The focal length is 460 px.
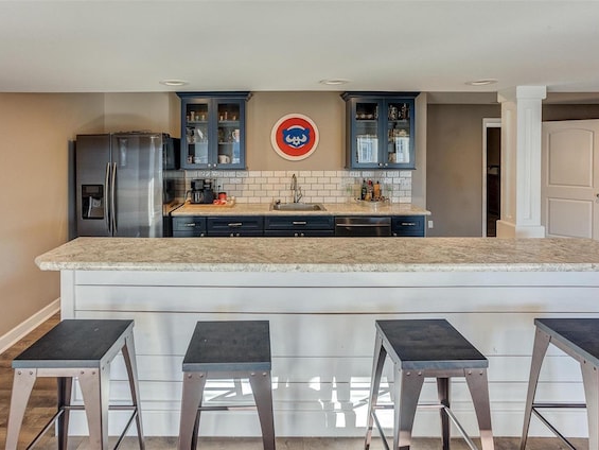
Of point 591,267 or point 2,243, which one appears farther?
point 2,243

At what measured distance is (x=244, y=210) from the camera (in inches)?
186

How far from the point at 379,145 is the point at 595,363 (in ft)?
11.6

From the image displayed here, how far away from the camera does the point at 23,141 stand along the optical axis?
12.1 ft

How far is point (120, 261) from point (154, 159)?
8.22ft

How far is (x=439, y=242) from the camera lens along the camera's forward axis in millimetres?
2517

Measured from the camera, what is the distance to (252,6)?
5.63 feet

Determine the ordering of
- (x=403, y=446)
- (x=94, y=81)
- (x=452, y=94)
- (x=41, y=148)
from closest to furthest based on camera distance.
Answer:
(x=403, y=446) < (x=94, y=81) < (x=41, y=148) < (x=452, y=94)

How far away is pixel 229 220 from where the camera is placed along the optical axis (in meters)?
4.57

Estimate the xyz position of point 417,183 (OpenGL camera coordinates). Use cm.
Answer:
(137, 49, -543)

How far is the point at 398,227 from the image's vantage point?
459 cm

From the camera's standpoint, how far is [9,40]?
2051 millimetres

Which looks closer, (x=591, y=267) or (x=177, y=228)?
(x=591, y=267)

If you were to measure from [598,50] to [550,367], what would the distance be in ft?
5.39

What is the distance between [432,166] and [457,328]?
478cm

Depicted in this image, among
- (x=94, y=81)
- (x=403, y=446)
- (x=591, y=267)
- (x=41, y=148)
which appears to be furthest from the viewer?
(x=41, y=148)

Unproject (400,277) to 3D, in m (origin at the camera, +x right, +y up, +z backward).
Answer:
(0.49, -0.26, -2.28)

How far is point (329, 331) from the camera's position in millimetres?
2290

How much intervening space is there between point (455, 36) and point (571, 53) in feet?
2.69

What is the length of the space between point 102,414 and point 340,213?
324cm

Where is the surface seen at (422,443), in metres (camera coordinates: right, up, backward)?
(0.61, -1.08, -2.32)

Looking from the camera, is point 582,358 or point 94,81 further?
point 94,81

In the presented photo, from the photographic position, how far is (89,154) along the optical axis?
4289mm
